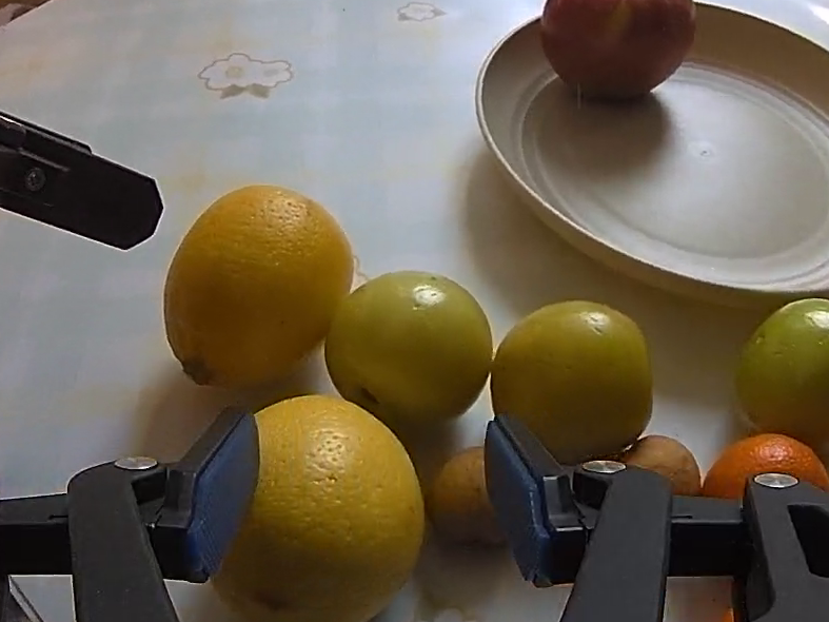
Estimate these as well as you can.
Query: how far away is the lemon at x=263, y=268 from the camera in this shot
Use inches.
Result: Maybe 8.6 in.
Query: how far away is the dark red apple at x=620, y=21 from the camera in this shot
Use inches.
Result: Maybe 11.8 in.
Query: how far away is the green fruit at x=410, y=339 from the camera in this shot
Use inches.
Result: Maybe 8.2 in.
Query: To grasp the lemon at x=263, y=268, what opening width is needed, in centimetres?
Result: About 5.0 cm.
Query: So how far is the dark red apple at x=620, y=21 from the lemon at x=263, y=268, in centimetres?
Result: Looks like 18.3 cm.
